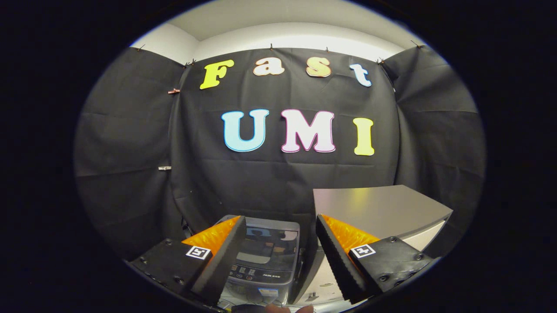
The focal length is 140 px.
Q1. Given 68 centimeters, is the washer at 266,261 nearer the camera than that?
A1. Yes.

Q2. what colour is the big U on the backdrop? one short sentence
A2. The U is light blue.

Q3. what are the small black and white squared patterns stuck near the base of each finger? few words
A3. printed fiducial markers

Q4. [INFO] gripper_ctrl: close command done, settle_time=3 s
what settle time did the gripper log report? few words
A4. 3 s

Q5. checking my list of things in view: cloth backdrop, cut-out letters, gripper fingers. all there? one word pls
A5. Yes

Q6. Find the depth of pixel 327,207.
A6. Approx. 33.9 centimeters.

